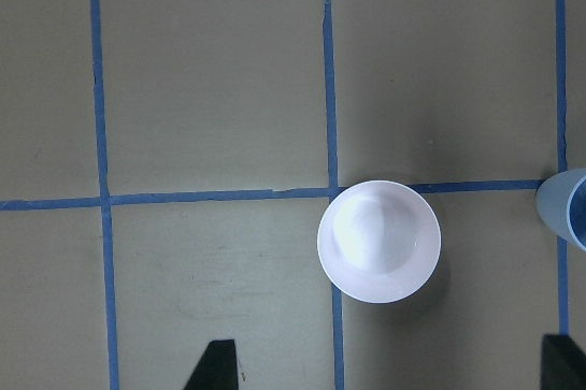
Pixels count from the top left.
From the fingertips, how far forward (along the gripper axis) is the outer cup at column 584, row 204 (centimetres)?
36.2 centimetres
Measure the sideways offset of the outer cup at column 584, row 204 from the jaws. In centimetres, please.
right: 23.2 centimetres
